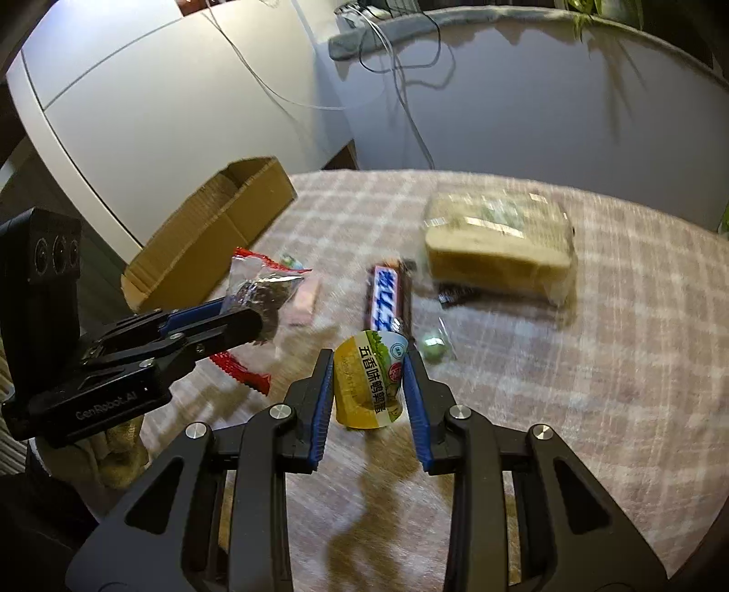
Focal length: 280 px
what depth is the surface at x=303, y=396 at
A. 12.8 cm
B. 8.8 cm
B

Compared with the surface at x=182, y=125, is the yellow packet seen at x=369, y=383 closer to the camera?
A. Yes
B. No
A

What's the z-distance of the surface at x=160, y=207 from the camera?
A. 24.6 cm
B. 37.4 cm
B

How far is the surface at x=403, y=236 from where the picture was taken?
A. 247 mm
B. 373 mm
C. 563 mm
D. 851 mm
A

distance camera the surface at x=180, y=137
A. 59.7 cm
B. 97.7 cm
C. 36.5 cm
C

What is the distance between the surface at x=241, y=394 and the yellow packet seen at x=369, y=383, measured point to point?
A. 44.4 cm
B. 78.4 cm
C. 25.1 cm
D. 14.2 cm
D

